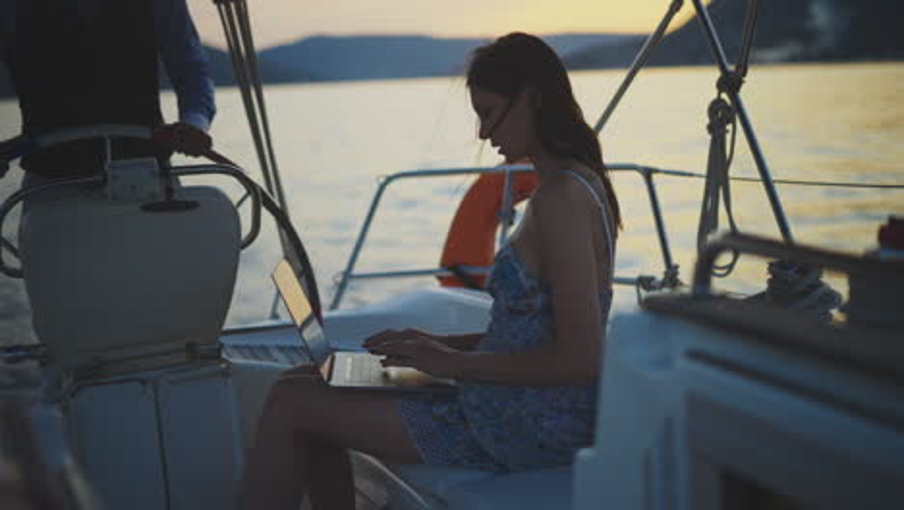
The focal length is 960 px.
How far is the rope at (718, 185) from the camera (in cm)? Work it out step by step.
Edges: (716, 97), (718, 277)
Physical size: about 38.7 cm
Size in pixels = sqrt((718 - 716)^2 + (277 - 97)^2) = 180 px
Distance from the camera = focal length * physical size / size in pixels = 960 * 38.7 / 180 = 206.4 cm
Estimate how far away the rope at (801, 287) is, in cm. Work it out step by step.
Edges: (748, 297), (842, 305)
Physical size: about 13.9 cm
Size in pixels = sqrt((842 - 748)^2 + (305 - 297)^2) = 94 px
Distance from the camera = focal length * physical size / size in pixels = 960 * 13.9 / 94 = 142.0 cm
